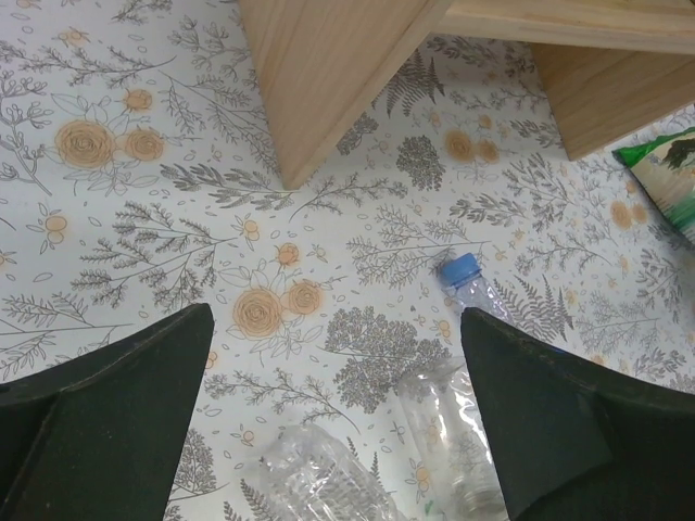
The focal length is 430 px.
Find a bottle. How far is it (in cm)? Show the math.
Location: (467, 287)
Edges: (459, 306), (491, 285)
Apparent span = √((491 - 459)² + (306 - 285)²) = 38 px
Real span ≈ 3.9 cm
Distance = focal length · real span / apparent span = 430 · 3.9 / 38 = 44.1 cm
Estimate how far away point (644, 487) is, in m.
0.062
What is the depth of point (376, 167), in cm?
41.8
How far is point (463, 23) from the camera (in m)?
0.202
